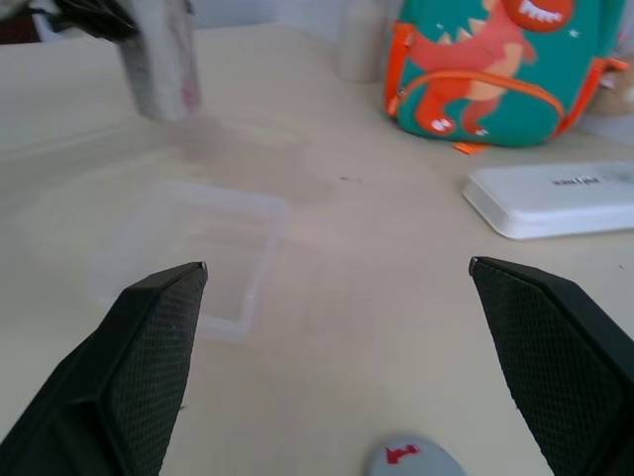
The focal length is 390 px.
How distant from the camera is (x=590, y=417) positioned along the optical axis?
0.199 ft

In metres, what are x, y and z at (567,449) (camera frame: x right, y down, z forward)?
(0.043, 0.037, 0.066)

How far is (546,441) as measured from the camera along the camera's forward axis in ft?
0.233

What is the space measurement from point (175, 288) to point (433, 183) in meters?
0.375

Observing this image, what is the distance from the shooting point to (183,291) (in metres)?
0.087

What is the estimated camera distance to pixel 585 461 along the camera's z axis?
0.062 metres

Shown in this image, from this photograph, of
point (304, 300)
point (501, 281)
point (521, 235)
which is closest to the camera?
point (501, 281)

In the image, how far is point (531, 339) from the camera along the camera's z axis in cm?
7.6

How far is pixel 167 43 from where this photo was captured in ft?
0.942

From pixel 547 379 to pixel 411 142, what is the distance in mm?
452

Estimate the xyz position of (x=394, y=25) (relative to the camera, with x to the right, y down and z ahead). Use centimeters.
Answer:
(10.3, -25.4, 47.7)

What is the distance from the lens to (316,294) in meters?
0.281

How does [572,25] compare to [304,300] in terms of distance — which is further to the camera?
[572,25]

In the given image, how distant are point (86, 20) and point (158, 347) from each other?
273mm

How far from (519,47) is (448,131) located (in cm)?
11.9

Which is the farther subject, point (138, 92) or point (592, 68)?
point (592, 68)

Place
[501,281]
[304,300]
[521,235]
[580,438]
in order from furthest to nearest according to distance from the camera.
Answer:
[521,235] → [304,300] → [501,281] → [580,438]

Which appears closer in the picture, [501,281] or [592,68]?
[501,281]

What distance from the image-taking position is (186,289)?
0.293 ft

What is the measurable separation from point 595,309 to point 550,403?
0.019 m

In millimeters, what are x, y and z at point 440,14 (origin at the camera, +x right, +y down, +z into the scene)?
(150, -253, 450)

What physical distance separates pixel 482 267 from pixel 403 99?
0.430 meters

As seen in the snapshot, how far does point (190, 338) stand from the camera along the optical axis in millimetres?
92
